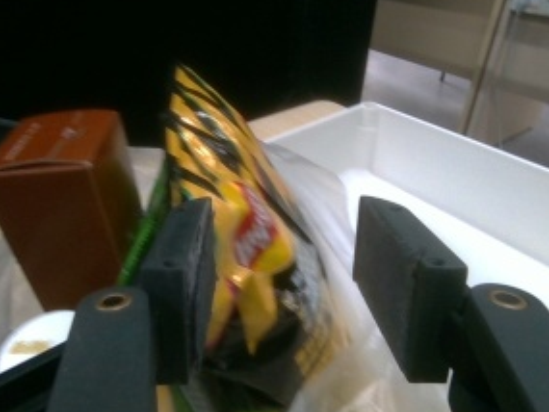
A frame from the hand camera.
In this image, the depth of the point at (8, 114) is roughly 1.09m.
The front-to-back separation from the snack packet at (249, 231) back to the point at (494, 72) is 1.39m.
In camera coordinates, the point at (409, 68) has a depth of 2.64m.
The distance from the snack packet at (249, 231) to the point at (268, 2) is 1.43m.
